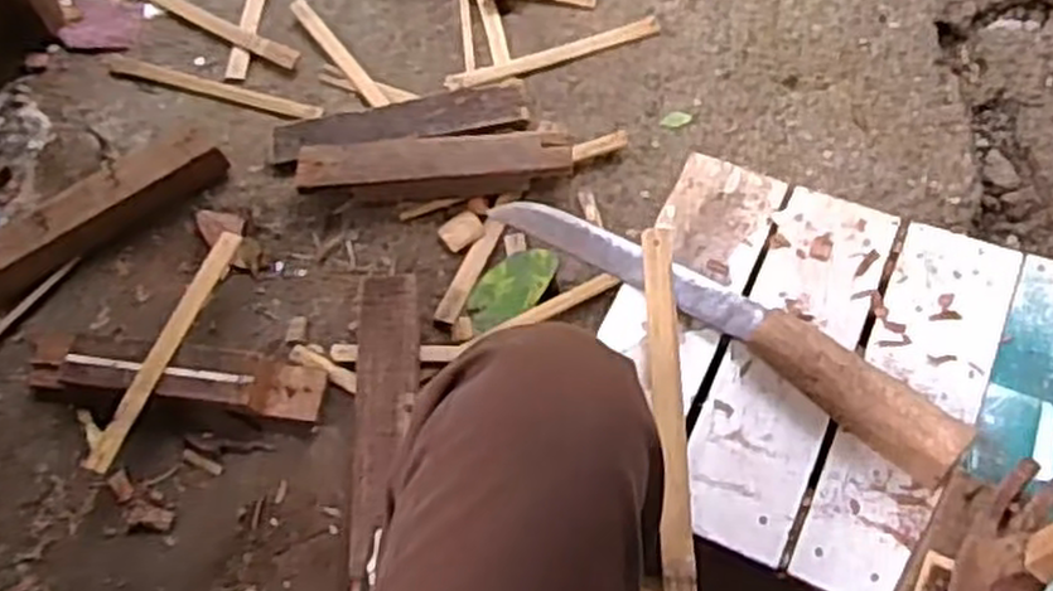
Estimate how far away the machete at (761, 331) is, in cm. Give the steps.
Edges: (533, 203), (957, 465)
Physical size ≈ 34.9 cm
Size in the image = √((957 - 533)² + (465 - 203)²) = 498 px
Focal length ≈ 950 px
Distance = focal length × physical size / size in the image = 950 × 34.9 / 498 = 66.6 cm
